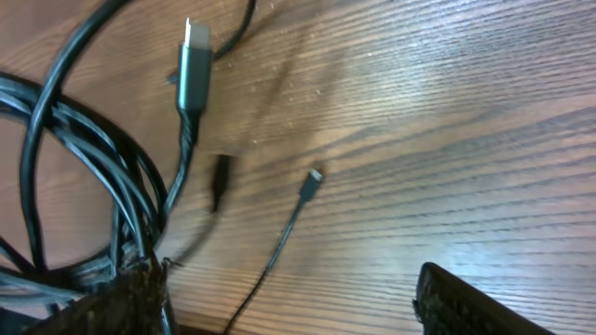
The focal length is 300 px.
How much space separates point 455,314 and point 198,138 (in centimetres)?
24.7

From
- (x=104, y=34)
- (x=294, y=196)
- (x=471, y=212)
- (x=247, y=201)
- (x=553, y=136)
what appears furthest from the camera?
(x=104, y=34)

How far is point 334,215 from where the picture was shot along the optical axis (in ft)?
0.776

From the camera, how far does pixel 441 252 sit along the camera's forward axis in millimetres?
208

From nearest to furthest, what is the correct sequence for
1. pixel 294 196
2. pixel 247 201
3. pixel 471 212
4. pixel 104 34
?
pixel 471 212
pixel 294 196
pixel 247 201
pixel 104 34

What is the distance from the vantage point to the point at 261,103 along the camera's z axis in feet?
0.786

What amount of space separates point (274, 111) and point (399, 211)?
0.392 ft

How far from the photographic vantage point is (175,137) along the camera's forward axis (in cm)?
28.9

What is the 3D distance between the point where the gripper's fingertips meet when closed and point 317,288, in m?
0.182

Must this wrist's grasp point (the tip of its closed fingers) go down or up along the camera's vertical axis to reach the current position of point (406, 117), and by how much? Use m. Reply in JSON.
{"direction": "up", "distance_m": 0.066}

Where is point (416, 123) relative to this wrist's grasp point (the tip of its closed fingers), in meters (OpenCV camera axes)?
(0.079, -0.062, 0.100)

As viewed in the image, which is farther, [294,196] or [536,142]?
[294,196]

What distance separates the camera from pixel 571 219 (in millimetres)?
172

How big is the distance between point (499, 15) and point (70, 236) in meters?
0.545

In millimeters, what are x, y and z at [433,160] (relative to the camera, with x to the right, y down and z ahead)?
(90, -4, 195)

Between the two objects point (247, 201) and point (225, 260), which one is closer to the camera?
point (247, 201)

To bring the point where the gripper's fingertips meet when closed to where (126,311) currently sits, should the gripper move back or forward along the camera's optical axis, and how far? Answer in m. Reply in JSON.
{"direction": "back", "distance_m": 0.025}

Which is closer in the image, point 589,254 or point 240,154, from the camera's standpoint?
point 589,254

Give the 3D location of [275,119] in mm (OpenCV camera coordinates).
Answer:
(-16, -37, 238)

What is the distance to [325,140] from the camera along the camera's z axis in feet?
0.736

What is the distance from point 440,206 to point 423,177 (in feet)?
0.073

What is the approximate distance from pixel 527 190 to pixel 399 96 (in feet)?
0.307

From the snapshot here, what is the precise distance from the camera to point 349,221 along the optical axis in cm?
23.2

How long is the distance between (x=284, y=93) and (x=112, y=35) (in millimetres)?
196

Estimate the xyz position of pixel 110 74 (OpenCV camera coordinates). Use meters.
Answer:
(-0.189, -0.093, 0.307)

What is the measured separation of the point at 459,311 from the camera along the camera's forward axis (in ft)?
0.230

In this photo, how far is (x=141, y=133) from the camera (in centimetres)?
30.9
